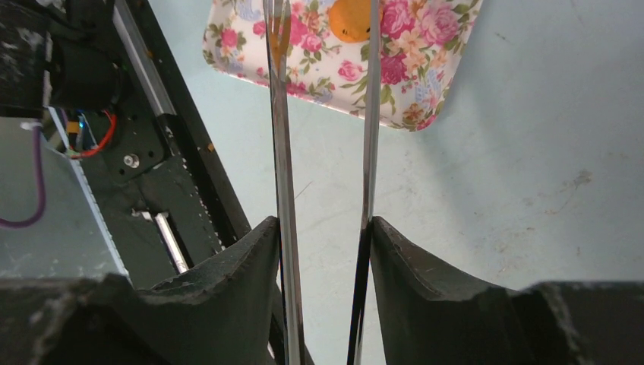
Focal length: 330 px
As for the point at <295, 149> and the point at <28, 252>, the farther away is the point at <28, 252>.
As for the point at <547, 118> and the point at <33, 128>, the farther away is the point at <33, 128>.
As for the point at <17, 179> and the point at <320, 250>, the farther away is the point at <17, 179>.
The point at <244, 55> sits 294 mm from the camera.
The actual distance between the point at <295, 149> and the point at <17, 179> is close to 335 mm.
